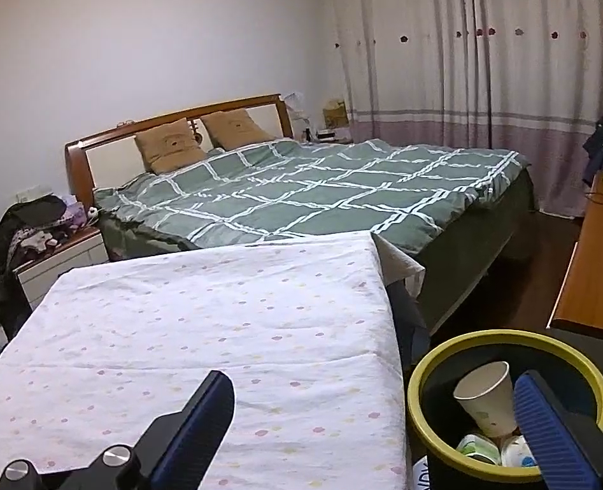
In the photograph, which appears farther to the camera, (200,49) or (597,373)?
(200,49)

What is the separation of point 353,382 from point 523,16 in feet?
10.35

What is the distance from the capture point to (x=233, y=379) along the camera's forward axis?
0.40 metres

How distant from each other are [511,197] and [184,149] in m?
2.14

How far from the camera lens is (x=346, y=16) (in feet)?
11.00

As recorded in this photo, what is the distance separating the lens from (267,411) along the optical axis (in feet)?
1.13

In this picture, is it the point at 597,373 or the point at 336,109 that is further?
the point at 336,109

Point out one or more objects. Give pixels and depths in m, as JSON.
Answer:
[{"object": "table", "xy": [198, 340], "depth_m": 0.475}, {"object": "yellow-rimmed bin", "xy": [507, 477], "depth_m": 0.265}]

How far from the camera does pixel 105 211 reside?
7.141ft

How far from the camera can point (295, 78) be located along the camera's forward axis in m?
3.52

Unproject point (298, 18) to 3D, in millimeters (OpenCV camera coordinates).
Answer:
(-115, -2224, 3397)

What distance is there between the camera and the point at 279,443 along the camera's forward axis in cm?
30.6

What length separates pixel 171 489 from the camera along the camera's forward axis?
7.3 cm

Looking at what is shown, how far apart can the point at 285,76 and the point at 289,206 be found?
7.599 ft

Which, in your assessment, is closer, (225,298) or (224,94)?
(225,298)

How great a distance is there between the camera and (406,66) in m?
3.14

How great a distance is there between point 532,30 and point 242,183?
242.1 cm

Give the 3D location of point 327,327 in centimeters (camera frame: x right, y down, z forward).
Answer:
(3.0, 9.8, 45.8)
